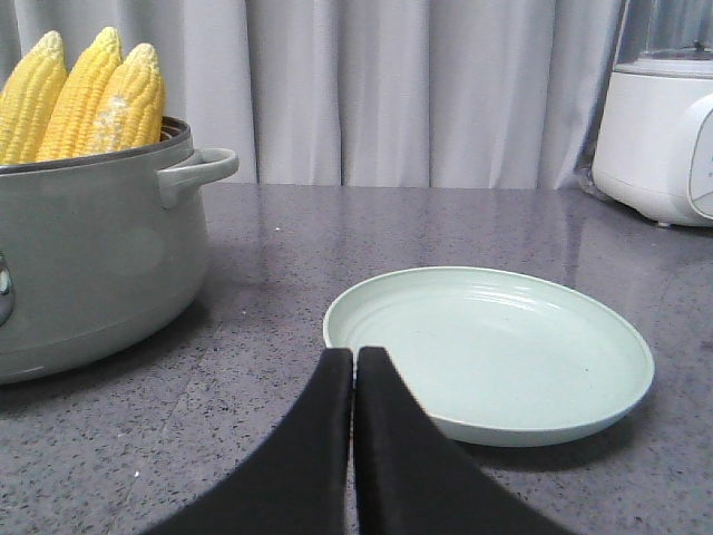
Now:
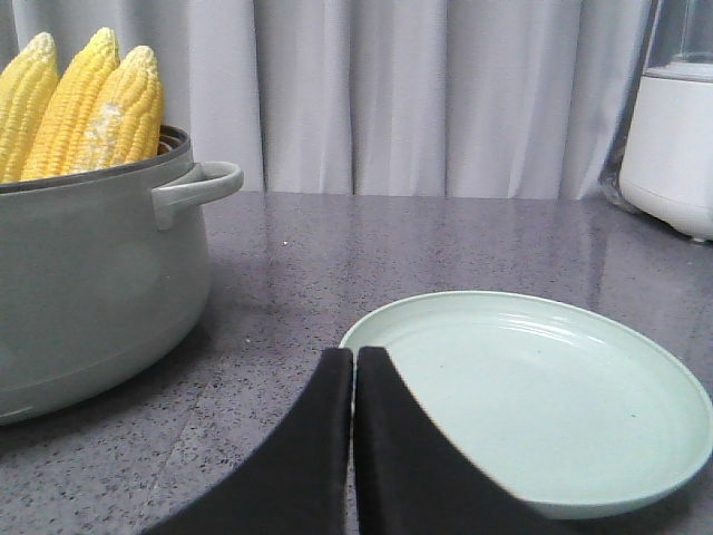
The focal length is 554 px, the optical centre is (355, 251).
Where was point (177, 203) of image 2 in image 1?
[180, 183]
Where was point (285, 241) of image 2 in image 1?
[277, 227]
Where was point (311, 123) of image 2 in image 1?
[301, 118]
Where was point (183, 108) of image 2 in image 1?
[180, 105]
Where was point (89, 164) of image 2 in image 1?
[99, 150]
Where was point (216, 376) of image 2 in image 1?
[216, 341]
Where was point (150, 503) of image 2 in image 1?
[161, 441]
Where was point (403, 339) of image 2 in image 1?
[385, 309]
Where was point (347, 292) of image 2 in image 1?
[334, 271]
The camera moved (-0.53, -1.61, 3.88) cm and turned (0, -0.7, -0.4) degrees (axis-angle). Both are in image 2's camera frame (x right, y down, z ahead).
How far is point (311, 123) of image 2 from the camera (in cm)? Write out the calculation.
Same point in image 1: (301, 118)
Lens distortion: small
With the camera's turn undone = (301, 118) rotated by (0, 0.7, 0.4) degrees = (309, 118)
Shift in y = 118 - 123 = -5 px, too small to triangulate
Estimated depth ≈ 75.7 cm
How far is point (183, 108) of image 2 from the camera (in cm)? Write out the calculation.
Same point in image 1: (180, 105)
Lens distortion: small
With the camera's turn undone = (180, 105) rotated by (0, 0.7, 0.4) degrees = (188, 104)
Shift in x = 188 - 183 = 5 px, too small to triangulate
Estimated depth ≈ 75.7 cm
